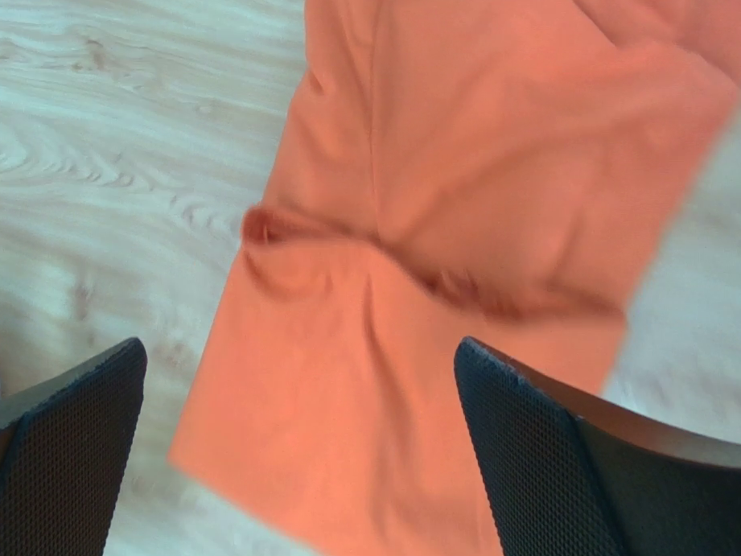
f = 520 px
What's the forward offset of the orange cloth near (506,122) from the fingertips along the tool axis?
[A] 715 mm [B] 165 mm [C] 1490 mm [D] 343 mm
[B]

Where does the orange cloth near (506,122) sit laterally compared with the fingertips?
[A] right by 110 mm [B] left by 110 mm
[A]

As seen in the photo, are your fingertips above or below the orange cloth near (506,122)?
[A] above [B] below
[B]

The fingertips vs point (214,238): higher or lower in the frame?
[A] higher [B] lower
[B]

